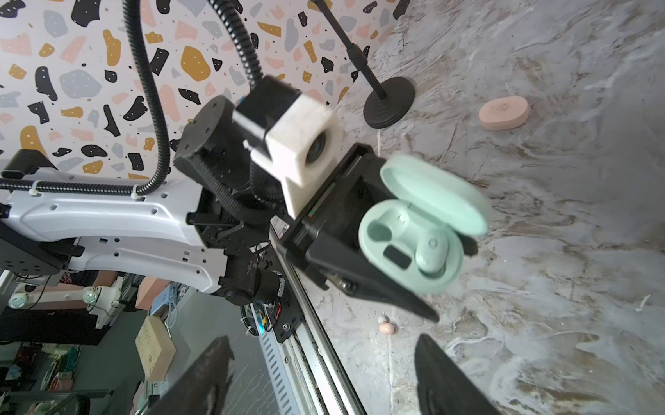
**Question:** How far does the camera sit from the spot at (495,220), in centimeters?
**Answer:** About 36.1 centimeters.

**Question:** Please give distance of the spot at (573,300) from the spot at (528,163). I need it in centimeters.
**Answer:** approx 16.5 centimeters

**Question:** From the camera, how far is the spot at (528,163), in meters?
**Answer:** Its depth is about 0.362 meters.

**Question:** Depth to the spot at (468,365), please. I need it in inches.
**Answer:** The spot at (468,365) sits about 12.6 inches away.

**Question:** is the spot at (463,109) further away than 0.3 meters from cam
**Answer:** yes

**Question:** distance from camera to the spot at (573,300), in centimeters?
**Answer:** Estimated at 28.8 centimeters.

